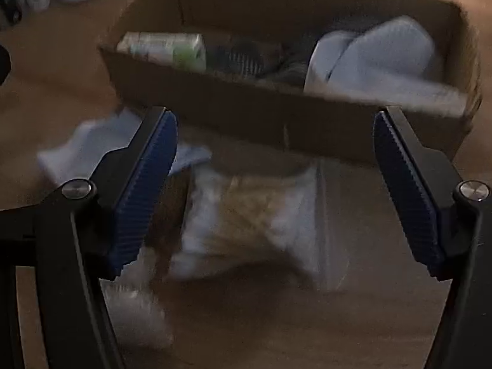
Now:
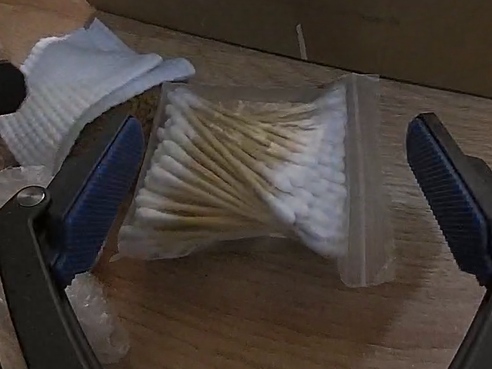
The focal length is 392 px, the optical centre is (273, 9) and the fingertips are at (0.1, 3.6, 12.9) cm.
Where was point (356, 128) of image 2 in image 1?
[323, 196]
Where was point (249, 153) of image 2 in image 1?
[253, 209]
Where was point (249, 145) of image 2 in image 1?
[254, 204]
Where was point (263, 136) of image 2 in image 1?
[262, 199]
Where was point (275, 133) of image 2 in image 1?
[270, 197]
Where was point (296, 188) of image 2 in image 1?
[285, 230]
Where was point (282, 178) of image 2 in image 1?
[276, 224]
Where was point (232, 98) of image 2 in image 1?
[240, 174]
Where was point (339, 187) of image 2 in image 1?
[312, 231]
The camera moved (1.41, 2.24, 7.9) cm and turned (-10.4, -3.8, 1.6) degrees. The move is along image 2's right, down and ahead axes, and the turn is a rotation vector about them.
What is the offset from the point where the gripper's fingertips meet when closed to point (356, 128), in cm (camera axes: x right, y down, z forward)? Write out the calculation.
Same point in image 1: (323, 196)
Lens distortion: too large to triangulate
Depth by eye ≈ 13.6 cm
Right of the camera ≈ 3.0 cm
Down from the camera ≈ 4.3 cm
From the fingertips = (right, down, depth) - fingertips = (3.0, 4.3, 13.6) - (0.1, 3.6, 12.9) = (2.9, 0.7, 0.7) cm
Would closing now pinch that exact spot? maybe
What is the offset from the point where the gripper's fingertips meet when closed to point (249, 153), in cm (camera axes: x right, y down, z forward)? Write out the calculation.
Same point in image 1: (253, 209)
Lens distortion: large, but it mostly cancels out here
With the camera's turn undone = (253, 209) rotated by (10.4, 3.8, -1.6) degrees = (284, 126)
Disparity in x = 284 - 249 = 35 px
Pixels from centre = 284 - 273 = 11 px
Depth = (focal length * move right - pixels from centre * move ahead) / disparity = (392 * 1.41 - 11 * 7.9) / 35 = (552.72 - 86.9) / 35 = 465.82 / 35 = 13.3 cm
Right of the camera ≈ -0.9 cm
Down from the camera ≈ 5.1 cm
From the fingertips = (right, down, depth) - fingertips = (-0.9, 5.1, 13.3) - (0.1, 3.6, 12.9) = (-1.0, 1.5, 0.4) cm
Would closing now pinch that exact spot? maybe
